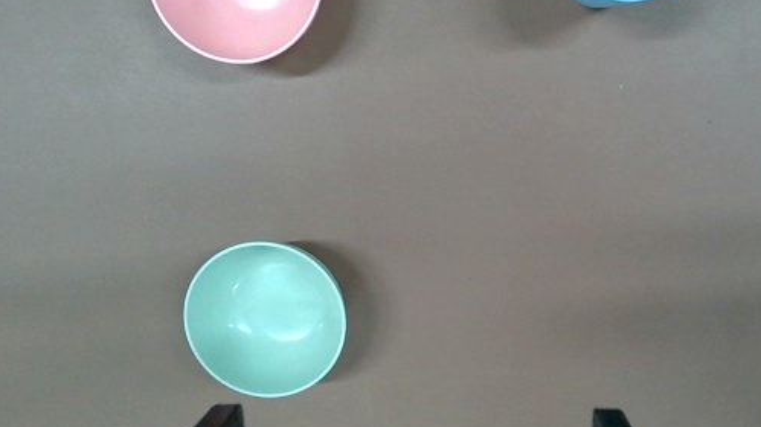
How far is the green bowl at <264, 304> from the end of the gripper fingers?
409 millimeters

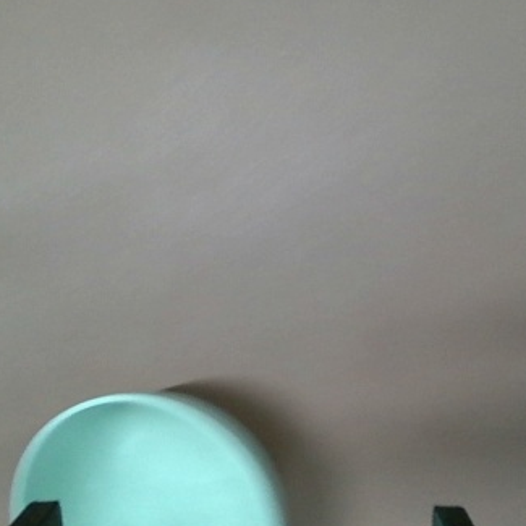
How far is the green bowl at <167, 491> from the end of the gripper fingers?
184 millimeters

